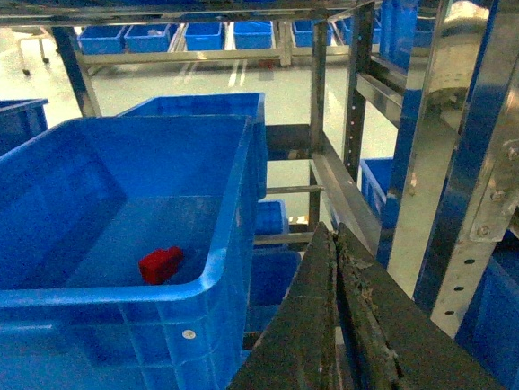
To get the dark blue crate at (21,116) over to the red block at (158,266), would it have to go right or left in the image?
(1) right
(2) left

1

From the camera's view, to reach the blue box at (104,191), which way must the dark blue crate at (21,116) travel horizontally?
(1) right
(2) left

1

Is the red block at (158,266) narrow enough for a parallel gripper with a 5.9 centimetres stroke?
(1) Yes
(2) No

1

Starting at the red block at (158,266) in the picture, would you move down or up to reach the dark blue crate at (21,116)?
(1) up
(2) down

1

To land on the blue box at (104,191), should the red block at (158,266) move up or down on screen?
(1) up
(2) down

1

To get the red block at (158,266) over to the dark blue crate at (21,116), would it have to move closer to the camera or farther from the camera?
(1) closer
(2) farther

2

